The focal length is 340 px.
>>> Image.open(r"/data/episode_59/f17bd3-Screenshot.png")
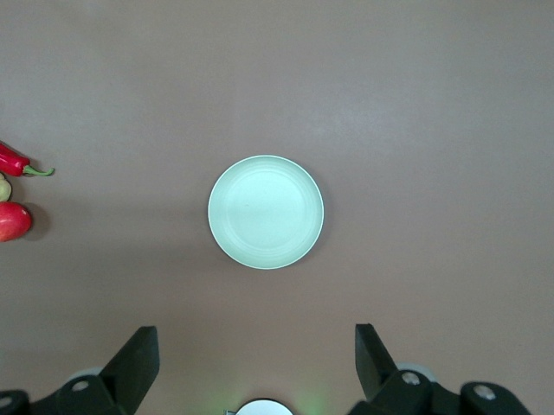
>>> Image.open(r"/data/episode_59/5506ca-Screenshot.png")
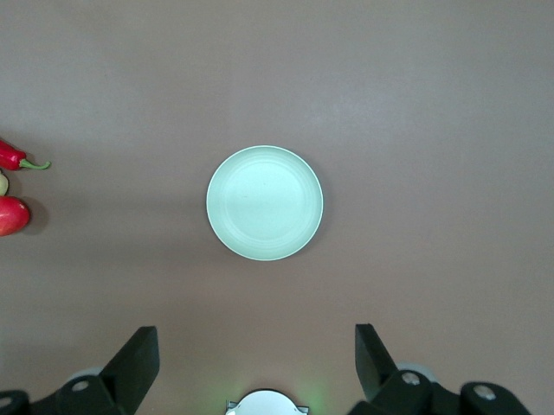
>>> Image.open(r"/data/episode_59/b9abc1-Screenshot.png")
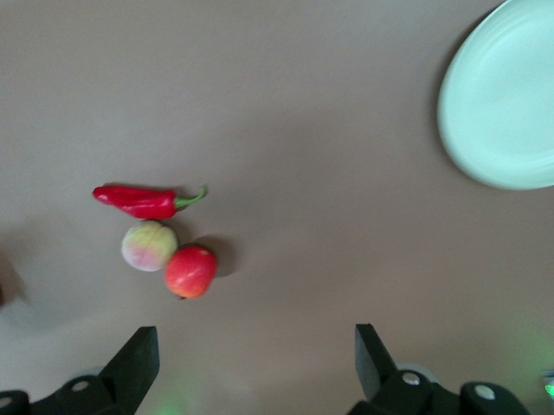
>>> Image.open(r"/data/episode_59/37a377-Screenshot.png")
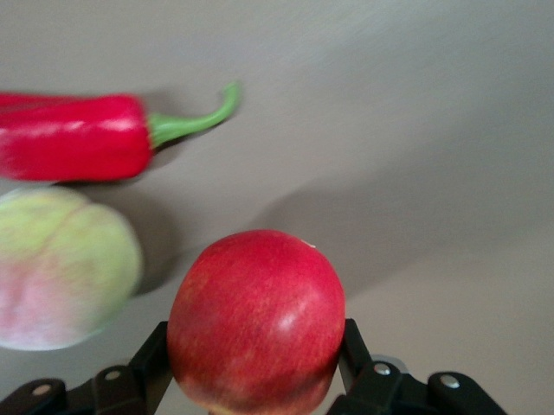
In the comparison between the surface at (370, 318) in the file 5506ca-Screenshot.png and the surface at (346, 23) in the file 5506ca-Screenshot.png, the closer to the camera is the surface at (346, 23) in the file 5506ca-Screenshot.png.
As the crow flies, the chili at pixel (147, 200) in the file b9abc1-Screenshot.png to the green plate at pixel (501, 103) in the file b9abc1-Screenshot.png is 48 cm.
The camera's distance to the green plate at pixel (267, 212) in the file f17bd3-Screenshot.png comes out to 67 cm.
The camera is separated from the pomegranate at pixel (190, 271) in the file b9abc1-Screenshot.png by 49 cm.
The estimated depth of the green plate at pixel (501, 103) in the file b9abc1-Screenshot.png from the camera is 39 cm.
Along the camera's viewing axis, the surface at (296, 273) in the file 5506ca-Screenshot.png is 69 cm out.
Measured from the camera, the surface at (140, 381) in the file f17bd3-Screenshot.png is 13 cm away.
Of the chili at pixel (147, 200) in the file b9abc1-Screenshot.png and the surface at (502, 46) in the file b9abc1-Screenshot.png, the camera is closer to the surface at (502, 46) in the file b9abc1-Screenshot.png.
